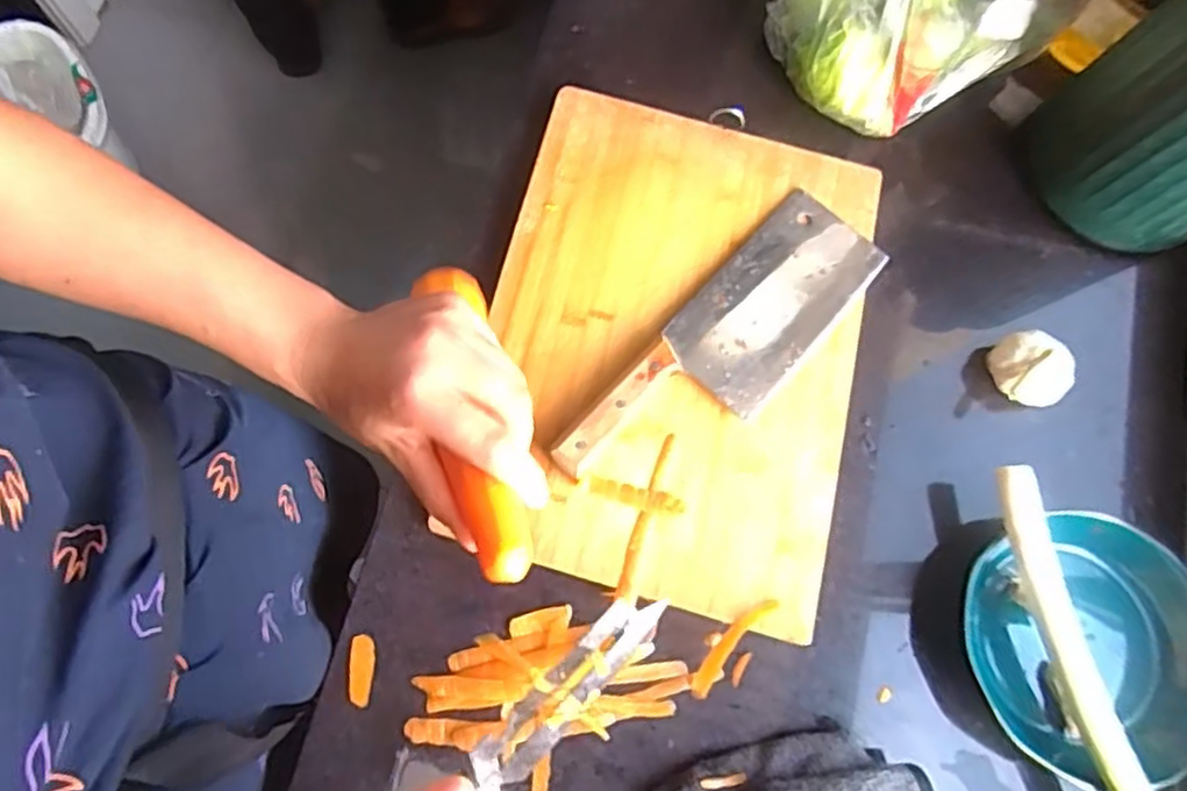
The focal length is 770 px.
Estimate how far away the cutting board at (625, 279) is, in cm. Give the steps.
Endpoints: (720, 126), (641, 595)
Real size ~ 35.5 cm
Size in pixels = sqrt((720 - 641)**2 + (595 - 126)**2) = 476 px
Depth = focal length * real size / size in pixels = 770 * 35.5 / 476 = 57.4 cm
